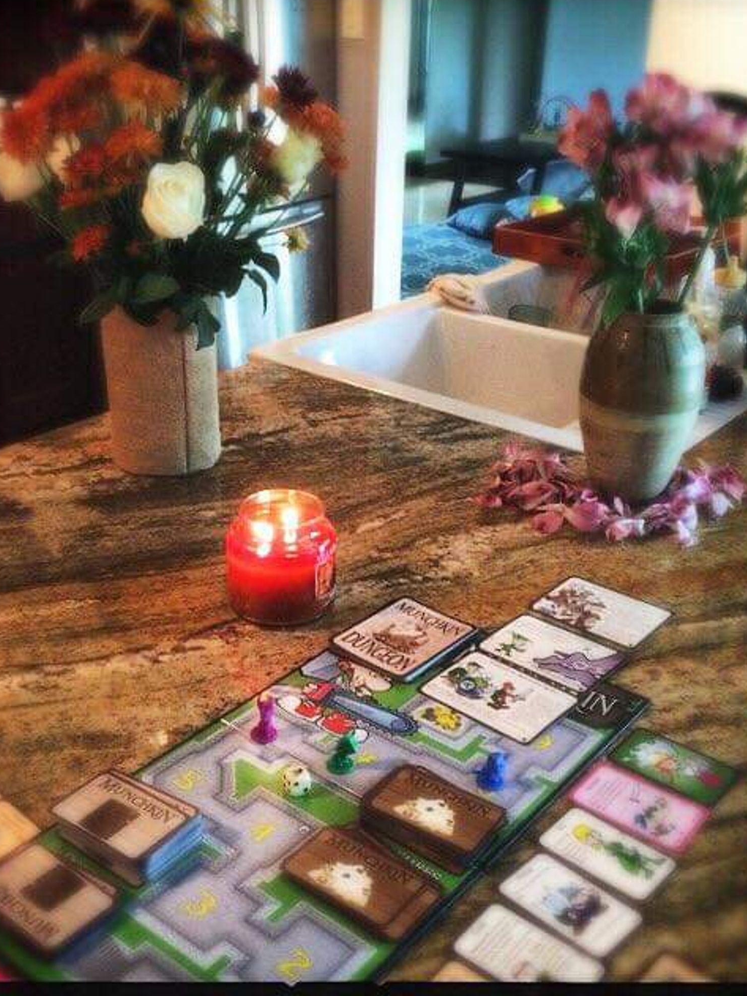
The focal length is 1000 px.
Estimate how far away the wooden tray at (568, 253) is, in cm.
142.5
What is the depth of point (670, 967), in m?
0.506
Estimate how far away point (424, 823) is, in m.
0.583
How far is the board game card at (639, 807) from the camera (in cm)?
60.4
